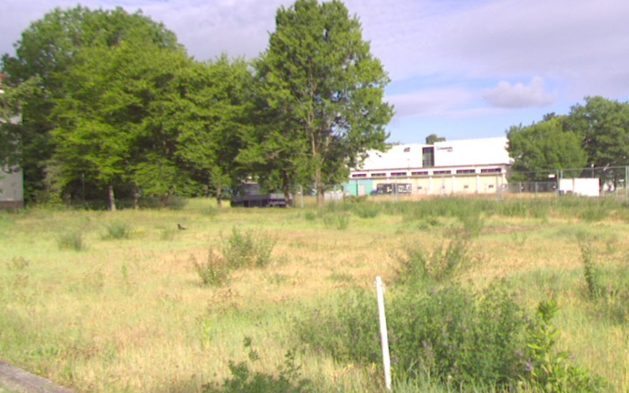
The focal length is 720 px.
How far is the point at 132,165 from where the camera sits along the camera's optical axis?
50776mm

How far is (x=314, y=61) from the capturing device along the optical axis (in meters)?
43.1

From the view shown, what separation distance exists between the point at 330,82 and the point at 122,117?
62.6ft

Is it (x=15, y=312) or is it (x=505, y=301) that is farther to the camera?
(x=15, y=312)

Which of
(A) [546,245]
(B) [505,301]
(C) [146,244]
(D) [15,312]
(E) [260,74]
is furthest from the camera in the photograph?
(E) [260,74]

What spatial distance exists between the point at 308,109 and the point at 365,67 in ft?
12.1

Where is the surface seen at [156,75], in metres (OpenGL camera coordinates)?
(-9.93, 7.59, -48.74)

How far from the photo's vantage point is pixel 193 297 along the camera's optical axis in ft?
33.1

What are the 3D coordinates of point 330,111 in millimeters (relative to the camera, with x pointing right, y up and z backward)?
(885, 4236, -37284)

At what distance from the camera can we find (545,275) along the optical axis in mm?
9595

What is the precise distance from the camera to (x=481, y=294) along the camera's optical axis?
8.53m

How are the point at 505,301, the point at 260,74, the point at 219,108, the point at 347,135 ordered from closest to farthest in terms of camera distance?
the point at 505,301 → the point at 347,135 → the point at 260,74 → the point at 219,108

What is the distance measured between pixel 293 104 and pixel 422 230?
56.1 ft

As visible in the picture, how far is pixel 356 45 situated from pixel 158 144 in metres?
20.9

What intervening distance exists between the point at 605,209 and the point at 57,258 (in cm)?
1764

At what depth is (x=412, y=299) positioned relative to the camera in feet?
26.9

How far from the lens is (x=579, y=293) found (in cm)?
799

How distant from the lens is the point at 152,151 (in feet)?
169

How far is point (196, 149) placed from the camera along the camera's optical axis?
51.7 m

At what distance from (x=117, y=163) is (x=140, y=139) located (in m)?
5.05

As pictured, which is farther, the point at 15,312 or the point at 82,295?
the point at 82,295

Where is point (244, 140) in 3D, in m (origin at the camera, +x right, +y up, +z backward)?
(-3.65, 2.98, -40.46)

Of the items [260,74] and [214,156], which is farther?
[214,156]
